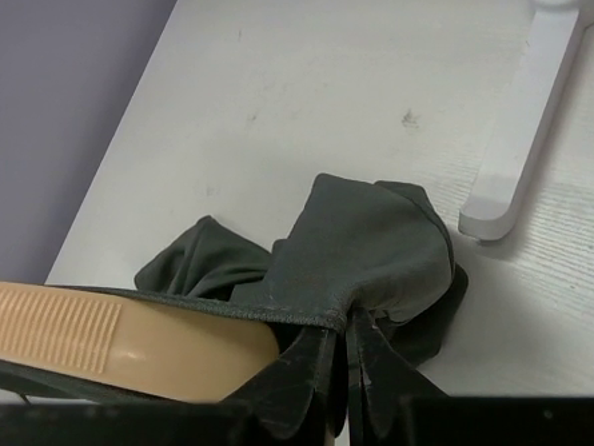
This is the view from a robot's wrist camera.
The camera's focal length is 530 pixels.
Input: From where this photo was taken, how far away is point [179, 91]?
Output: 67.3 centimetres.
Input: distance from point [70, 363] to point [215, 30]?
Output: 59.9 centimetres.
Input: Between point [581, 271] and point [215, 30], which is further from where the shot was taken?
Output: Point [215, 30].
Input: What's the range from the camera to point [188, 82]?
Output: 66.6 centimetres.
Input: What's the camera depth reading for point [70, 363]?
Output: 13.7 centimetres.
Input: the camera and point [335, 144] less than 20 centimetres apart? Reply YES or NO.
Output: NO.
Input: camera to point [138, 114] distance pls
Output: 72.7 centimetres.
